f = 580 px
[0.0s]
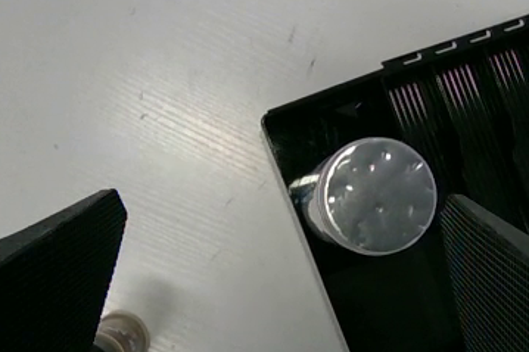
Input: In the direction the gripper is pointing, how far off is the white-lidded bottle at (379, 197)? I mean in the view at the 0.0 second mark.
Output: The white-lidded bottle at (379, 197) is 7.4 centimetres ahead.
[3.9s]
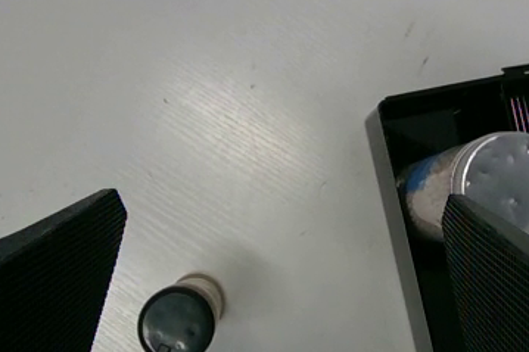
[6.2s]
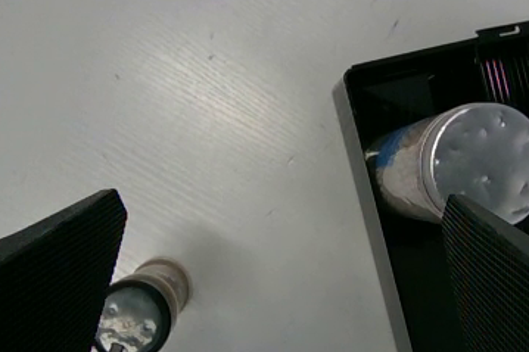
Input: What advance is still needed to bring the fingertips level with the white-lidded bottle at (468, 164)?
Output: About 7.2 centimetres, forward only.
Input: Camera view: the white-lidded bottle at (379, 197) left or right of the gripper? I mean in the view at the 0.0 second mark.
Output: That's right.
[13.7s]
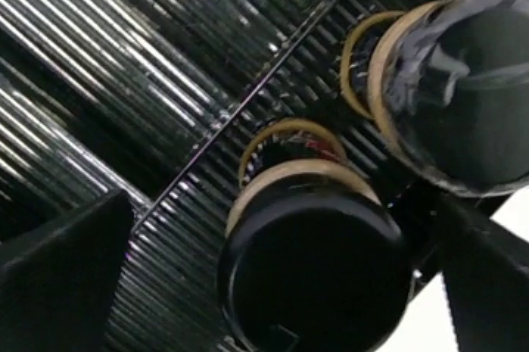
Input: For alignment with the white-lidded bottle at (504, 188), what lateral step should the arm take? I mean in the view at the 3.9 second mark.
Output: Maybe 10.2 centimetres to the right.
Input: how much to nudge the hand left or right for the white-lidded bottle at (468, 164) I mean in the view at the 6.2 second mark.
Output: I'd say 7.8 centimetres to the right.
